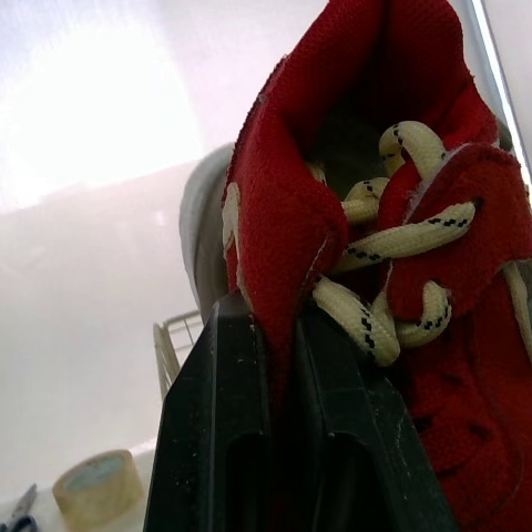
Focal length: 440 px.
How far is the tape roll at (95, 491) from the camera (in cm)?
51.8
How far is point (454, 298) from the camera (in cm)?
8.1
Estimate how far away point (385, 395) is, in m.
0.07
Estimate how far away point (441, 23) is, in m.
0.08
